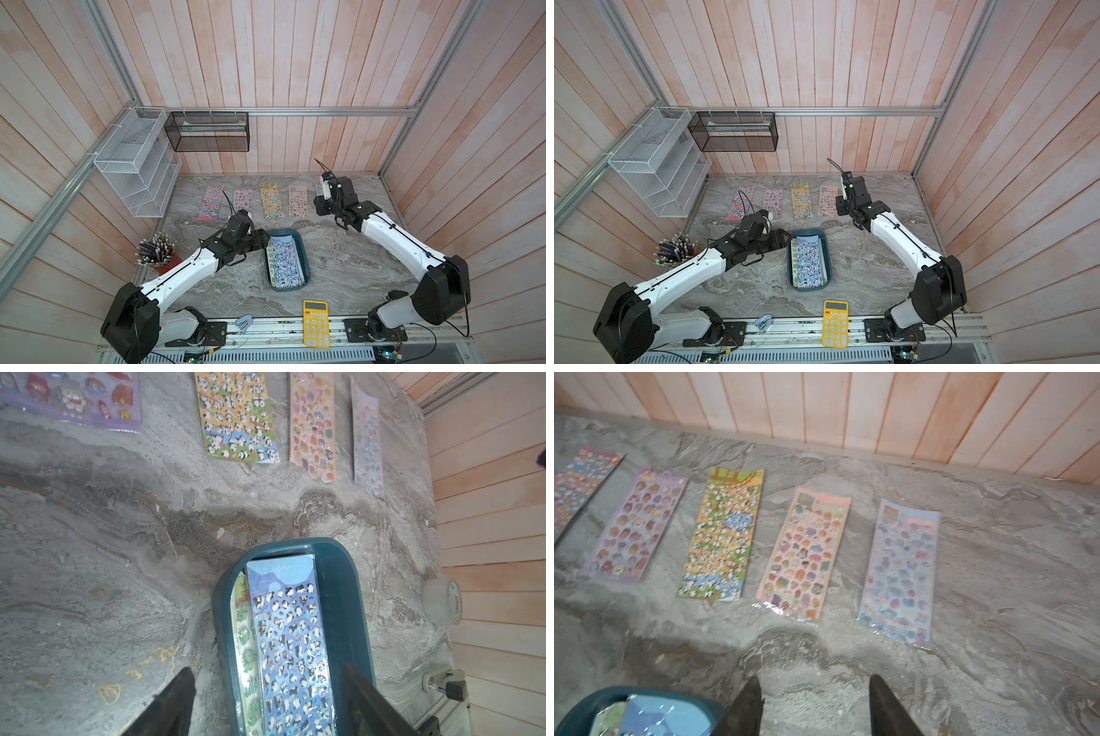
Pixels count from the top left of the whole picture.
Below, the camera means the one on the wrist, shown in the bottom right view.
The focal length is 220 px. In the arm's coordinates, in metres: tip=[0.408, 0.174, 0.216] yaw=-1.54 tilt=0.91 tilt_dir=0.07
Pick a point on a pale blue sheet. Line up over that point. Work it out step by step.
Pale blue sheet: pixel (898, 569)
Spot straight below the gripper: (824, 680)
Offset right in the image ~ 0.108 m
Offset up in the image ~ 0.138 m
Image right, in the arm's axes = (cos(yaw), sin(yaw)) = (cos(-1.54), sin(-1.54)) = (0.031, -1.000)
Image up, in the arm's axes = (-sin(yaw), cos(yaw)) = (1.000, 0.031)
Move = offset right * image right + offset up * image up = 0.108 * (0.031, -1.000) + 0.138 * (1.000, 0.031) = (0.141, -0.104) m
Target = tip + move = (0.408, 0.174) + (0.141, -0.104) = (0.549, 0.070) m
Length of the move = sqrt(0.141**2 + (-0.104)**2) = 0.175 m
Lined up before the move (within 0.02 m)? 0.175 >= 0.02, so no
